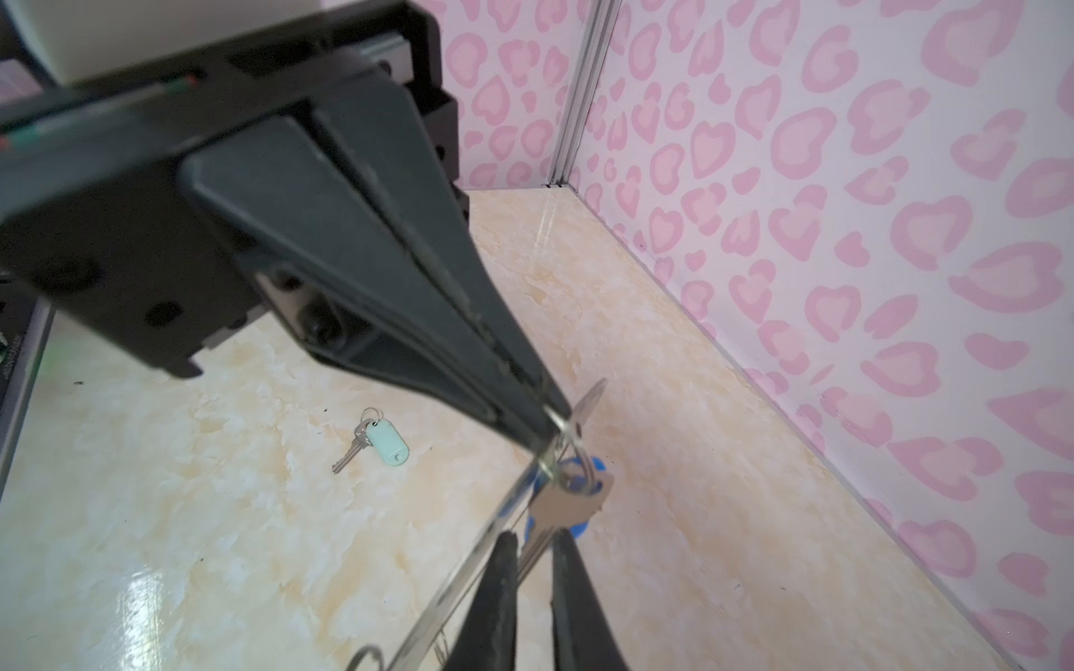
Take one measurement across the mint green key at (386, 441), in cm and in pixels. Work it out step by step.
True span ≈ 4.7 cm
Opposite edges: (373, 422), (401, 463)
Span in the image = √((401 − 373)² + (463 − 422)²) = 50 px
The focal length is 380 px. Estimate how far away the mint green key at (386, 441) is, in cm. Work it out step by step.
Distance = focal length × true span / span in the image = 380 × 4.7 / 50 = 35.7 cm
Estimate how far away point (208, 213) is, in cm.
6.6
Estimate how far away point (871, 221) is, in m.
0.408
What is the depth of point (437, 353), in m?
0.076
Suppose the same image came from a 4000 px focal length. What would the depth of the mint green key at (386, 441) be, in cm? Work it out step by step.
Distance = focal length × true span / span in the image = 4000 × 4.7 / 50 = 376.0 cm
